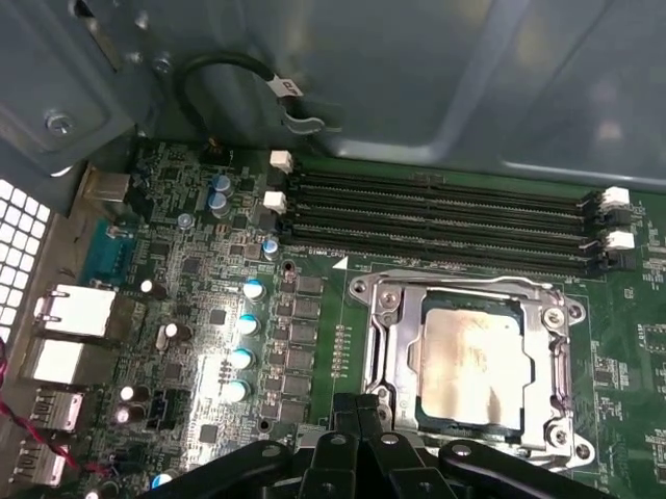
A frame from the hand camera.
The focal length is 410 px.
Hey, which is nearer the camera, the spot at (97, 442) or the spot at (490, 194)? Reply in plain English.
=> The closer one is the spot at (97, 442).
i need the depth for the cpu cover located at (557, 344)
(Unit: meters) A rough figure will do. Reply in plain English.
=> 0.17 m, roughly.
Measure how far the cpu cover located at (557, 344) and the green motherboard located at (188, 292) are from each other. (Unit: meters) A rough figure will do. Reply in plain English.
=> Somewhere around 0.16 m.
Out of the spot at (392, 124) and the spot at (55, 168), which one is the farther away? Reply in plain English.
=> The spot at (392, 124) is farther.
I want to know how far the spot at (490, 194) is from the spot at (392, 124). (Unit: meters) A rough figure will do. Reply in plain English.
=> Roughly 0.06 m.
